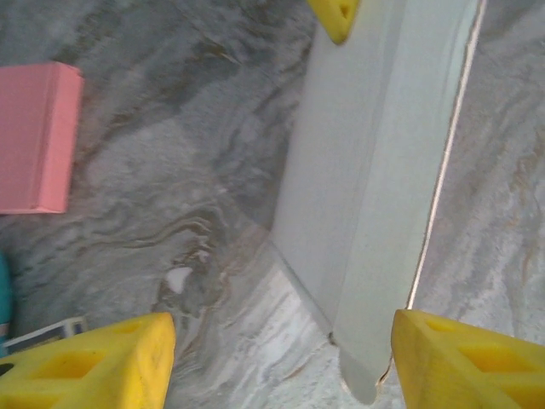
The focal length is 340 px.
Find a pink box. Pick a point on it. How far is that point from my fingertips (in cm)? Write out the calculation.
Where the fingertips would meet: at (281, 330), depth ≈ 9.3 cm
Pink box: at (34, 135), depth ≈ 27.2 cm
Ahead = object depth − fingertip depth = 27.2 − 9.3 = 17.9 cm
Right of the fingertips ≈ -20.1 cm
Down from the fingertips ≈ -9.2 cm
Distance = √(ahead² + right² + down²) = √(17.9² + (-20.1)² + (-9.2)²) = 28.4 cm
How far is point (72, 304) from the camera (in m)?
0.272
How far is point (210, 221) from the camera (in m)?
0.266
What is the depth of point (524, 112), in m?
0.243
